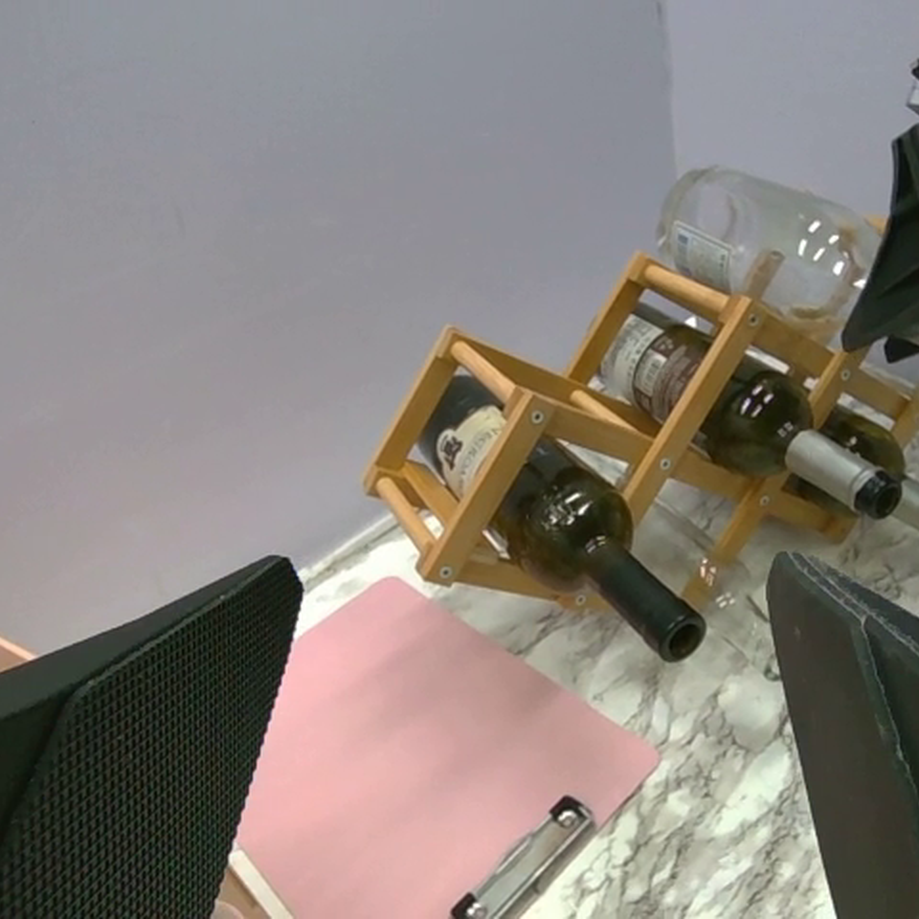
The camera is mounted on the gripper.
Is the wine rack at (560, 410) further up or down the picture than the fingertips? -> Up.
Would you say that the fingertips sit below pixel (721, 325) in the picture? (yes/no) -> Yes.
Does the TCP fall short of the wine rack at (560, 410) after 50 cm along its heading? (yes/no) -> No.
